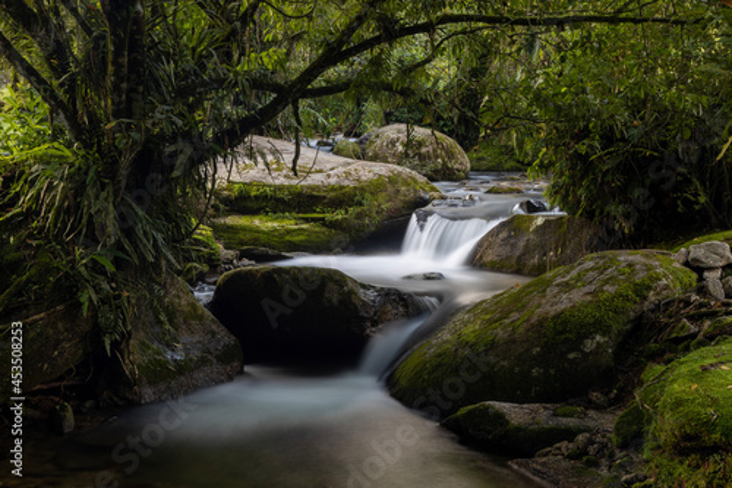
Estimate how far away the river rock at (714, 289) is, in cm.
362.1
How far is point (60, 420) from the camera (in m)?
3.824
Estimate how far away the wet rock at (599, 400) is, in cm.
349.7
